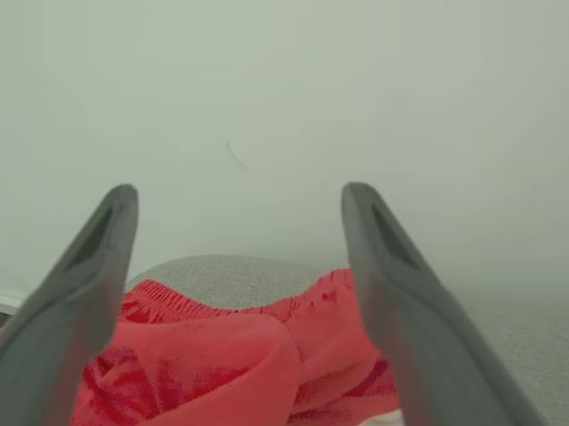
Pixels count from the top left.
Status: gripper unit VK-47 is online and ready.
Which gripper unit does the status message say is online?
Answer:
The status message says unit VK-47 is online.
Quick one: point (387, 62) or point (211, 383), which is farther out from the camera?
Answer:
point (387, 62)
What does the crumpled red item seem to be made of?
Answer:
It seems to be made of soft fabric.
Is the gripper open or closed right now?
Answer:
It's open.
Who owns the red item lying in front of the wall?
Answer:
I can't tell who owns it from the photo.
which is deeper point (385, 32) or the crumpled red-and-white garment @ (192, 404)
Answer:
point (385, 32)
